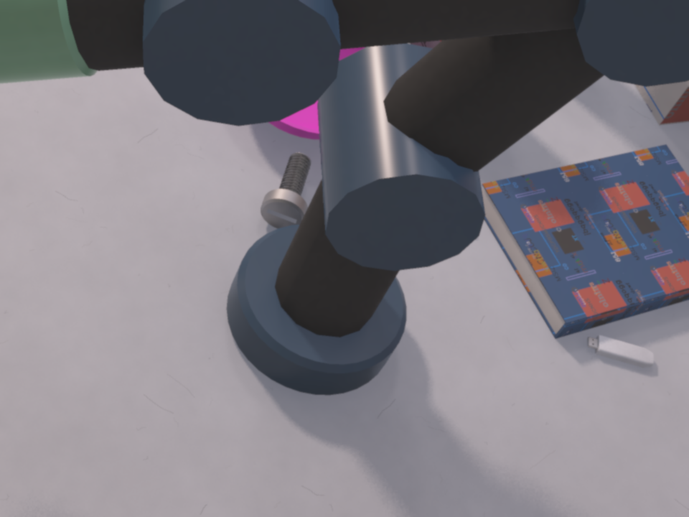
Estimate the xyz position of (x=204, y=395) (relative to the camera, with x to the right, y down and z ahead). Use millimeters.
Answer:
(-84, 83, 821)

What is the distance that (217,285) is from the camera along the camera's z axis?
0.870 m

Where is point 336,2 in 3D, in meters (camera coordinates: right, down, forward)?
(-0.003, -0.110, 0.583)

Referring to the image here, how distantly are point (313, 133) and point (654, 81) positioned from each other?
13.12 inches

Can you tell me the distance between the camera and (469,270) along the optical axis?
944 millimetres

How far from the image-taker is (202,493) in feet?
2.568

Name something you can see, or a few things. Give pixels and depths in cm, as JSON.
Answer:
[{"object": "plug", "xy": [621, 351], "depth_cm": 93.5}]

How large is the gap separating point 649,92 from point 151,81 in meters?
0.612

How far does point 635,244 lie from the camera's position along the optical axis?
0.981 meters

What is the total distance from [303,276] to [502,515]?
0.639 ft

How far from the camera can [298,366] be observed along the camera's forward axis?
32.20 inches

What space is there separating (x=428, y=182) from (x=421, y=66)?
0.060m

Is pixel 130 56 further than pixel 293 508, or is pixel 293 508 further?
pixel 293 508

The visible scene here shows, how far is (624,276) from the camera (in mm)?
960

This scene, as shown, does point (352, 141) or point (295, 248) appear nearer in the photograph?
point (352, 141)

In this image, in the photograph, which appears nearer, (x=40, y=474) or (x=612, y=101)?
(x=40, y=474)

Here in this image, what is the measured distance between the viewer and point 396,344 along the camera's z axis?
0.847 metres

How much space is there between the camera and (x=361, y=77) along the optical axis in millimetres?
729
